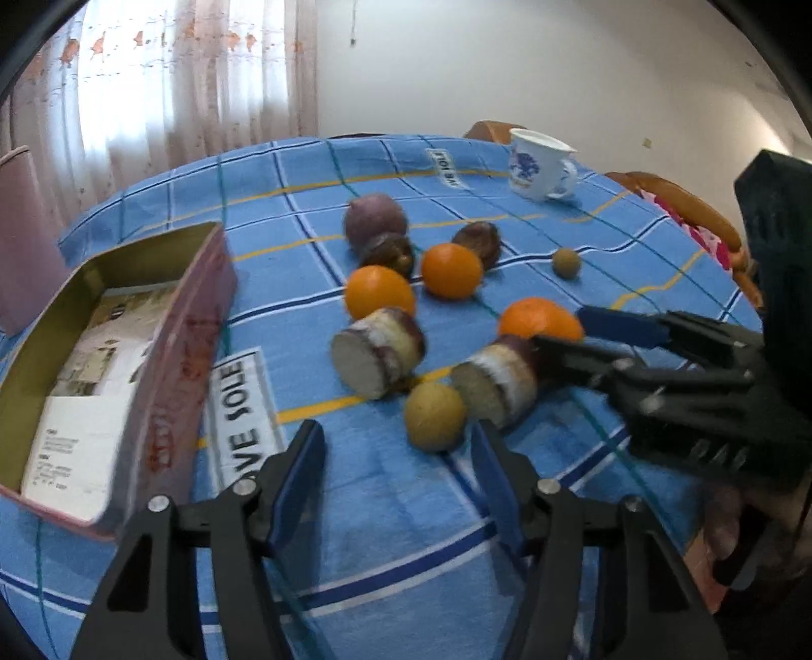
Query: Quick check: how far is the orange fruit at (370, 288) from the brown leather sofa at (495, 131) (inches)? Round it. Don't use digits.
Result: fifty-eight inches
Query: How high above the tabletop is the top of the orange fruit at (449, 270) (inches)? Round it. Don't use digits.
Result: one inch
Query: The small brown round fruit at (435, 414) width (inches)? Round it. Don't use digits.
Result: one inch
